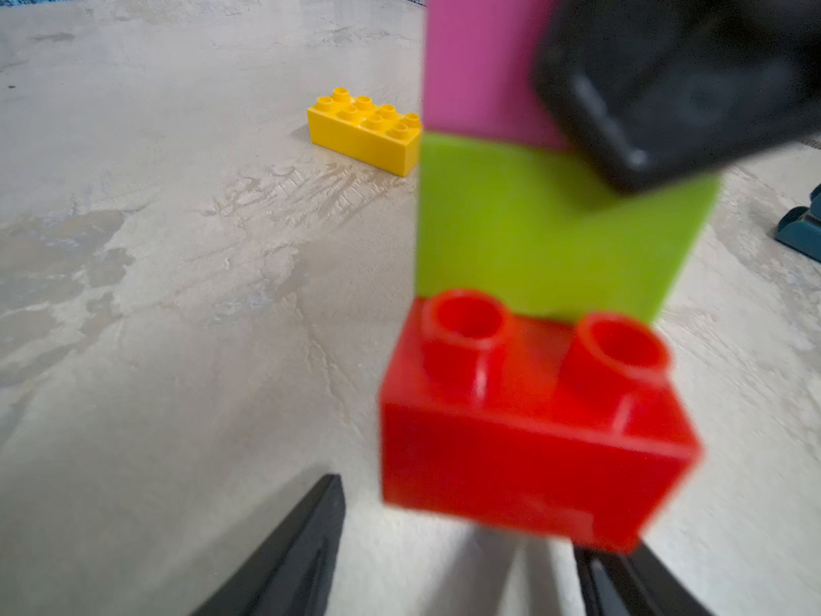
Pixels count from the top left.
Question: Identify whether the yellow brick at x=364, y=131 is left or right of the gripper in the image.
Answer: left

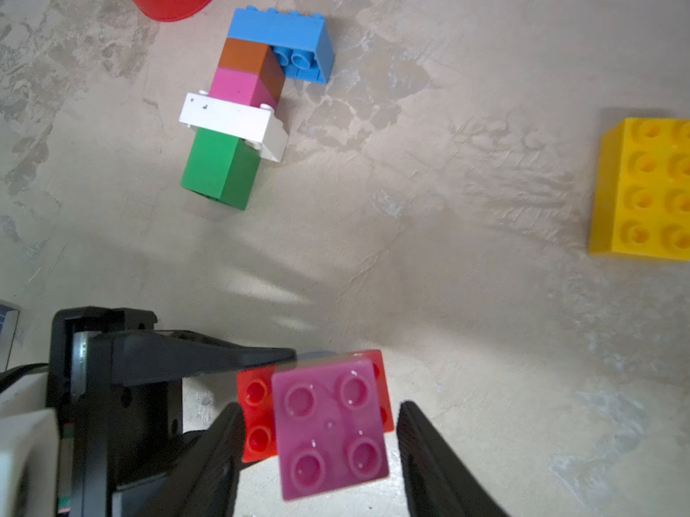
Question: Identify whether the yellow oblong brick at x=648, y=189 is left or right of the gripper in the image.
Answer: right

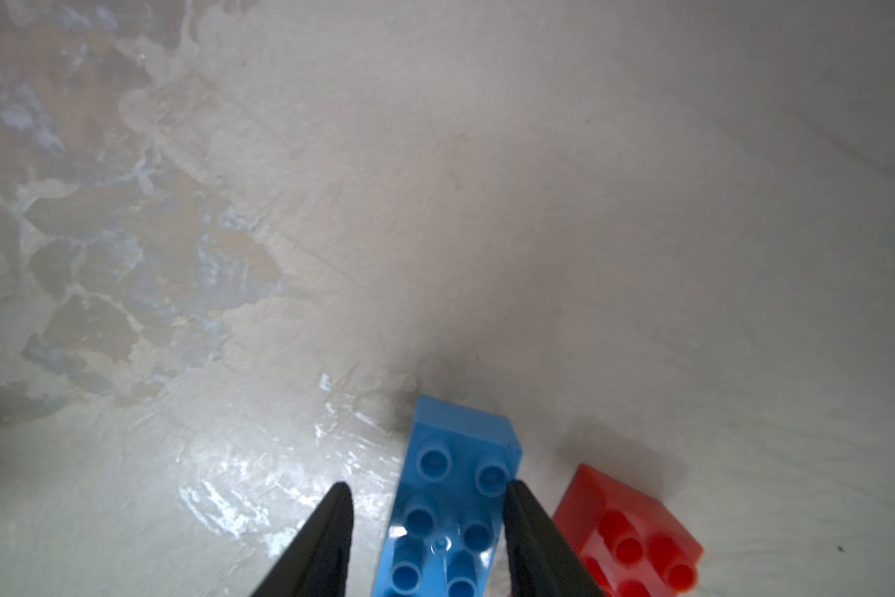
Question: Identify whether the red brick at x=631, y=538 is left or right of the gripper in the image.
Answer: right

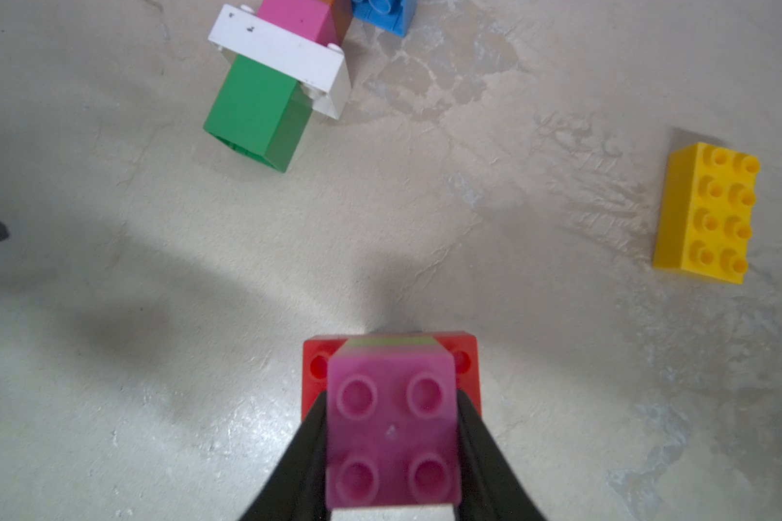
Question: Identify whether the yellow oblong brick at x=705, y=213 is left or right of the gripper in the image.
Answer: right

